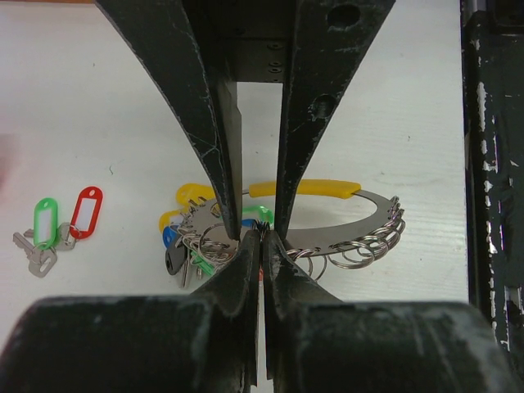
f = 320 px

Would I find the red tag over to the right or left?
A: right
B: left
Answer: B
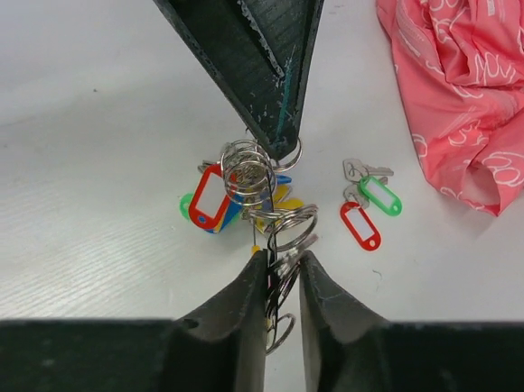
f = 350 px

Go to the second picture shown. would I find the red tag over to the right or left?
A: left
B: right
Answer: B
